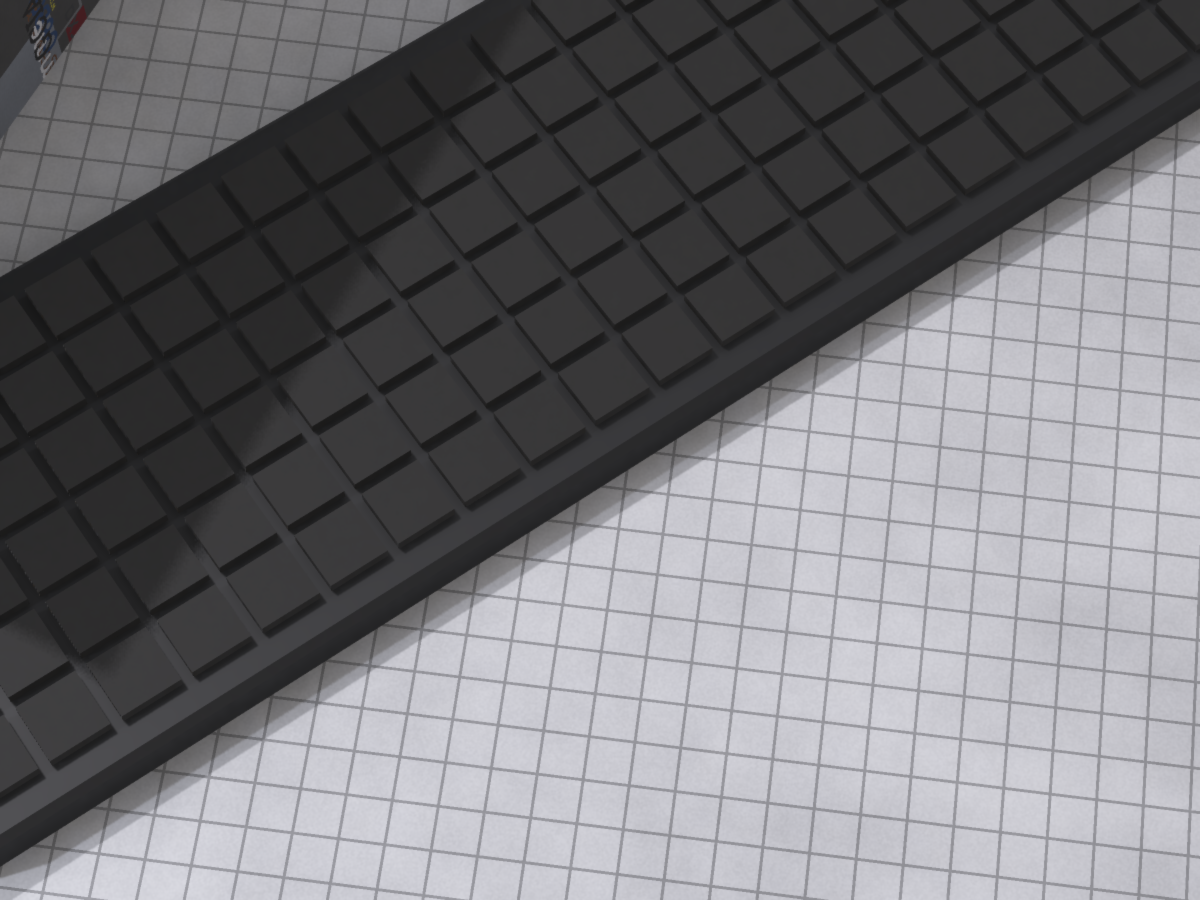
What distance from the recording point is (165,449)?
681 millimetres

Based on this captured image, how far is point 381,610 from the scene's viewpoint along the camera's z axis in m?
0.67

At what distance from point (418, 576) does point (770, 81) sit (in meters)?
0.16

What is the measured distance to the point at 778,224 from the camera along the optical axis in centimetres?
70.9

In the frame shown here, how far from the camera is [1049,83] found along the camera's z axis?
0.73m

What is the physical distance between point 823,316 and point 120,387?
0.570 feet

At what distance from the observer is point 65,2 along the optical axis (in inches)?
29.14

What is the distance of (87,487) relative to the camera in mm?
680

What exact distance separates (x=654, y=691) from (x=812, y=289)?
4.32 inches

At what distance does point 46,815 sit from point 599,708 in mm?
130

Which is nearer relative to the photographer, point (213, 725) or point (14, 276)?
point (213, 725)

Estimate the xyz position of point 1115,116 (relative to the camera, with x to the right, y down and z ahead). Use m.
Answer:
(0.132, -0.086, 0.727)

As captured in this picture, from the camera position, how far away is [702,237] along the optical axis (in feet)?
2.32

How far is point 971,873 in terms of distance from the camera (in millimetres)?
652

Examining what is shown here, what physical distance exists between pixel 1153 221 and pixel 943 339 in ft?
0.22

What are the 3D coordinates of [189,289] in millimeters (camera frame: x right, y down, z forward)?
(-102, -40, 701)

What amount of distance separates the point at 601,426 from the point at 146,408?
11.0 centimetres

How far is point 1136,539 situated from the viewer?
2.262 feet

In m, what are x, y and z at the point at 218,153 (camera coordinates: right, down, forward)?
(-0.097, -0.076, 0.723)

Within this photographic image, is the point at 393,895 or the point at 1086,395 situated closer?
the point at 393,895
